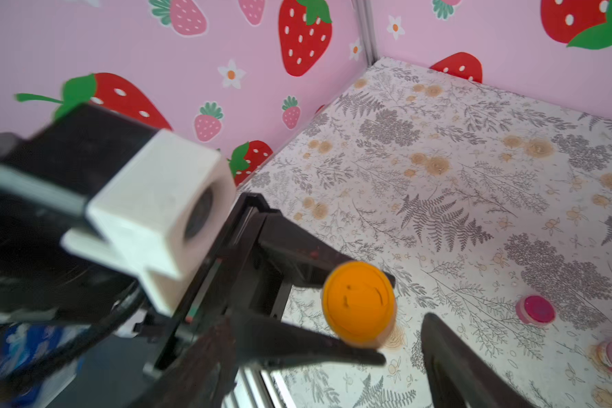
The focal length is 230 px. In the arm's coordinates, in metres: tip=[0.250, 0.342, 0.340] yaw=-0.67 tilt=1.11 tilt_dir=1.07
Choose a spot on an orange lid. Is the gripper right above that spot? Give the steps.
Orange lid: pixel (359, 305)
Where the gripper would land: (329, 330)
Offset right in the picture ≈ 0.014 m
Offset up in the picture ≈ 0.008 m
Picture right, in the arm's axes = (cos(yaw), sin(yaw)) = (cos(-0.67), sin(-0.67)) = (0.784, -0.621)
Picture up, in the arm's axes = (-sin(yaw), cos(yaw)) = (0.621, 0.784)
Move = offset right × picture right + offset up × picture up = 0.014 × (0.784, -0.621) + 0.008 × (0.621, 0.784) = (0.016, -0.002) m
Target = tip + move = (0.250, 0.342) + (0.016, -0.002) = (0.266, 0.340) m
Distance to move = √(0.016² + (-0.002)²) = 0.016 m
Lined up (within 0.02 m)? 0.016 < 0.02, so yes
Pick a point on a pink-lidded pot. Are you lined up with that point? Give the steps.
Pink-lidded pot: pixel (537, 310)
Where the gripper would land: (329, 330)
Offset right in the picture ≈ 0.185 m
Offset up in the picture ≈ 0.048 m
Picture right, in the arm's axes = (cos(yaw), sin(yaw)) = (cos(-0.67), sin(-0.67)) = (0.784, -0.621)
Picture up, in the arm's axes = (-sin(yaw), cos(yaw)) = (0.621, 0.784)
Move = offset right × picture right + offset up × picture up = 0.185 × (0.784, -0.621) + 0.048 × (0.621, 0.784) = (0.175, -0.077) m
Target = tip + move = (0.250, 0.342) + (0.175, -0.077) = (0.425, 0.265) m
Distance to move = √(0.175² + (-0.077)²) = 0.191 m
Lined up (within 0.02 m)? 0.191 ≥ 0.02, so no
